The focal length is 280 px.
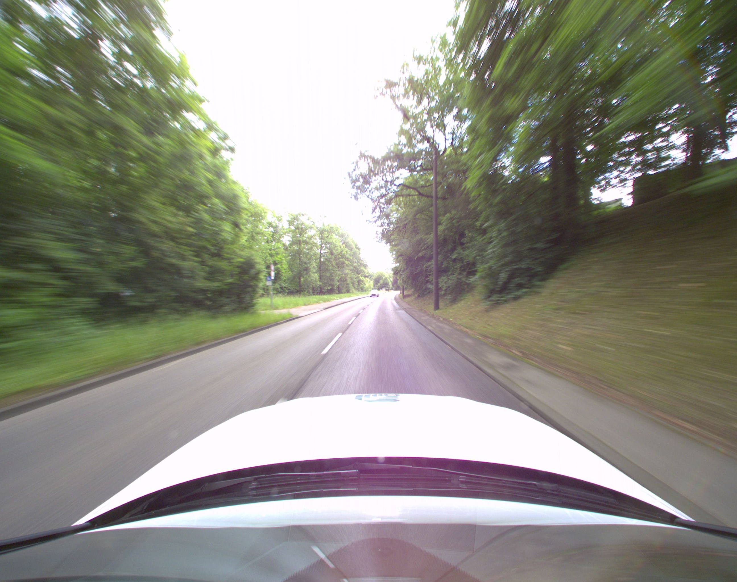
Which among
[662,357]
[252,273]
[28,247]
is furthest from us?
[252,273]

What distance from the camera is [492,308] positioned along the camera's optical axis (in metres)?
10.7

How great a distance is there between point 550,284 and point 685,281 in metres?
3.86

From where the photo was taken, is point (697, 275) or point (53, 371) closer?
point (53, 371)

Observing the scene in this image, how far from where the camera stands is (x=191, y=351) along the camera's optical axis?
22.5 feet

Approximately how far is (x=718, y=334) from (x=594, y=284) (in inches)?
140

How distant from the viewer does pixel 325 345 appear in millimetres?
7753

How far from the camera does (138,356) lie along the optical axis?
577cm

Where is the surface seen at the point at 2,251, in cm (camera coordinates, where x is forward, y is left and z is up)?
(563, 758, 76)

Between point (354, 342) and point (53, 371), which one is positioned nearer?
point (53, 371)

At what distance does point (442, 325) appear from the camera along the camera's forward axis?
1091 cm

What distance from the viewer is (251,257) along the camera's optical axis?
1337 cm

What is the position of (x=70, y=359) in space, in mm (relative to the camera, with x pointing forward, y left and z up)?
(4997, 5498, -1250)

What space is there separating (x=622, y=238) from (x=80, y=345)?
46.0 feet

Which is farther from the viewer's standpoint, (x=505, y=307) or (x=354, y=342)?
(x=505, y=307)

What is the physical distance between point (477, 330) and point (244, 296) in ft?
34.7

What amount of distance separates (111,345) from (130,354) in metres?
0.36

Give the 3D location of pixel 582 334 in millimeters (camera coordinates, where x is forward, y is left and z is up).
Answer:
(5477, -4144, -880)

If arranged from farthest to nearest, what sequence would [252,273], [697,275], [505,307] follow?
[252,273] → [505,307] → [697,275]

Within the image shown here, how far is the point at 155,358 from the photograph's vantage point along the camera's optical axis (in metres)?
6.02

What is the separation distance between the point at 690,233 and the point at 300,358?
9.24m

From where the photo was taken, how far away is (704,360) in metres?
3.39

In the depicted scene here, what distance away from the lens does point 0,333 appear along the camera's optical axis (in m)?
4.90
